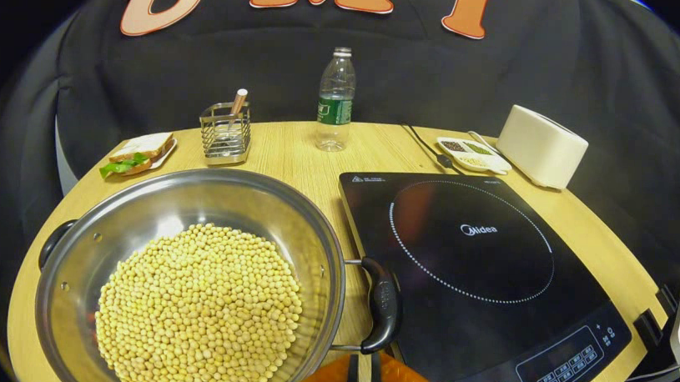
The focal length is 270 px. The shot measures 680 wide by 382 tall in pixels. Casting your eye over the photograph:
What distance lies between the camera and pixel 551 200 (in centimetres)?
41.8

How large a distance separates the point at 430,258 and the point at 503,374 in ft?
0.406

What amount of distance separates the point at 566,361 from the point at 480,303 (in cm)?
10.6

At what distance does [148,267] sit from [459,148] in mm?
597

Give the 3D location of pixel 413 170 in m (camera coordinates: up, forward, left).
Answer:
(0.043, 0.455, -0.128)

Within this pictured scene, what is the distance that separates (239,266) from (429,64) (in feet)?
2.374

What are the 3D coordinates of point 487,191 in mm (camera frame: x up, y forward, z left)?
(6, 317, -195)

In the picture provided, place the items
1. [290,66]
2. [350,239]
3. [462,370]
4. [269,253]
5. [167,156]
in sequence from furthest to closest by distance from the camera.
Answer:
[290,66] → [167,156] → [350,239] → [269,253] → [462,370]

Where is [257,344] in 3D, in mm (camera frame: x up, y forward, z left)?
(-127, 162, 66)

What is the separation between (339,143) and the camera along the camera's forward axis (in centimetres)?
49.2

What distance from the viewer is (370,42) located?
1.953 feet

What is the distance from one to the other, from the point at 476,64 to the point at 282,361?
34.54 inches

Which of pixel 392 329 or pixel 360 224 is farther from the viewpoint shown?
pixel 360 224

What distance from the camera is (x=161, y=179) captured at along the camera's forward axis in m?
0.254

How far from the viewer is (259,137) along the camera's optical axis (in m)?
0.546

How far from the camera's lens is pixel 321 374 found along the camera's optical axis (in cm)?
9.5

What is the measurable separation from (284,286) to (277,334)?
0.163ft

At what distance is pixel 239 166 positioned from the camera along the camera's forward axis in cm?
42.8

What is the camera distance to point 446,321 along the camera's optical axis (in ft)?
0.503

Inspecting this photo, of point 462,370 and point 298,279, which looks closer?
point 462,370

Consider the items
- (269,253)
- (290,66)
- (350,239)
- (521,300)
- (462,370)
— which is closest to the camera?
(462,370)

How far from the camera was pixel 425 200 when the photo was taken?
0.283 metres
